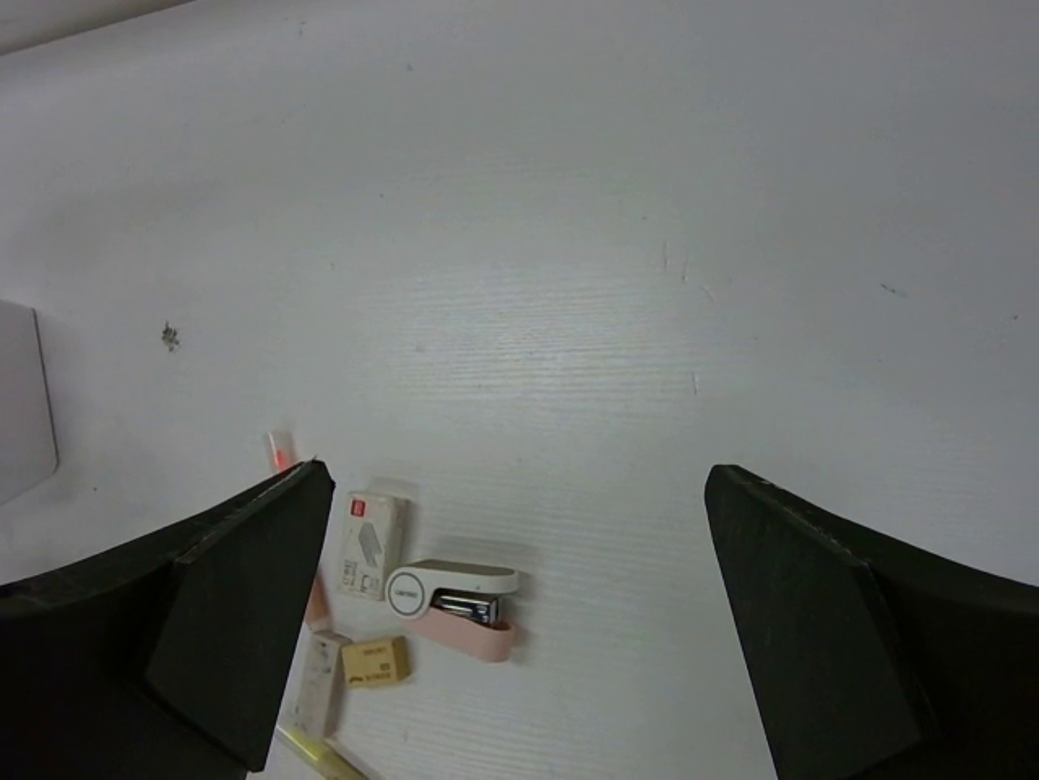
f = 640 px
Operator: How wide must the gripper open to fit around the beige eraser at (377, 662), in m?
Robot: 0.022 metres
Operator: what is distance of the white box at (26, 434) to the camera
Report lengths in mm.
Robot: 452 millimetres
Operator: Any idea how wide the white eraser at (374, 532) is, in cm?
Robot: 3.1 centimetres
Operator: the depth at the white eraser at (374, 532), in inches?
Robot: 13.3 inches
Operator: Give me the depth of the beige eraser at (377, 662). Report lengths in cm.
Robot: 33.1 centimetres
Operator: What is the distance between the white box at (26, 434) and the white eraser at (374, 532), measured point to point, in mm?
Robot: 300 millimetres
